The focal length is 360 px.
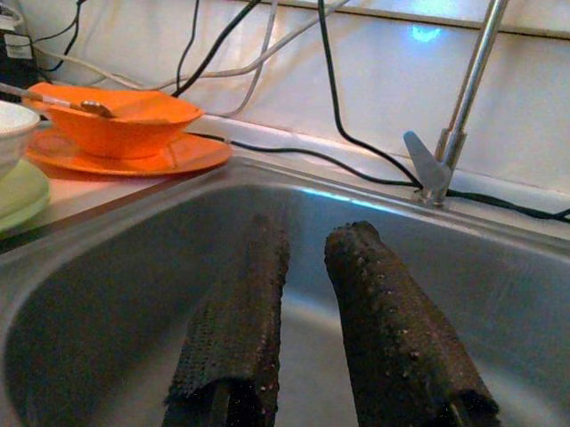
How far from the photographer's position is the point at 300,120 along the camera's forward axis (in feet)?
1.65

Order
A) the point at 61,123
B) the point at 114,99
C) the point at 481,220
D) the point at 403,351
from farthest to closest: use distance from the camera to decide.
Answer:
the point at 114,99 > the point at 481,220 > the point at 61,123 > the point at 403,351

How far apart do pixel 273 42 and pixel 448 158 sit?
265mm

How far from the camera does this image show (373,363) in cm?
6.6

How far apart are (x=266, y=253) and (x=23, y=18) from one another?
0.78 meters

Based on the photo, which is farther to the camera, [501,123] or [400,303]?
[501,123]

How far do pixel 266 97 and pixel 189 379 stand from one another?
486 millimetres

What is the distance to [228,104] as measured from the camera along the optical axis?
1.728ft

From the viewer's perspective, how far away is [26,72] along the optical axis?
1.896ft

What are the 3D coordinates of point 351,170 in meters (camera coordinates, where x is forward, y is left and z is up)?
(0.468, -0.087, 0.052)

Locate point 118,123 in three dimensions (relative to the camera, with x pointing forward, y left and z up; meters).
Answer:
(0.339, 0.159, 0.083)

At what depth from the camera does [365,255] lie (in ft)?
0.26

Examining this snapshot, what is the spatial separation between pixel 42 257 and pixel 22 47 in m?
0.53

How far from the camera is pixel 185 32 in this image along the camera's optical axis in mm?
510

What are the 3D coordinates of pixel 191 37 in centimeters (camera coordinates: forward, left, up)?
(50.4, 13.3, 24.6)

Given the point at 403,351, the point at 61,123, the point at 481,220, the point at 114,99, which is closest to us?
the point at 403,351

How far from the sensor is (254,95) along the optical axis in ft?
1.67

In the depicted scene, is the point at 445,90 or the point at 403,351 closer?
the point at 403,351

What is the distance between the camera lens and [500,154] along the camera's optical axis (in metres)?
0.43

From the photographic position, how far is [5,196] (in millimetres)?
233

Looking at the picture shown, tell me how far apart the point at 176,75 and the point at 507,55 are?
1.373ft

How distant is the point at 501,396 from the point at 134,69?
25.99 inches

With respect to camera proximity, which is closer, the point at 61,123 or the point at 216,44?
the point at 61,123
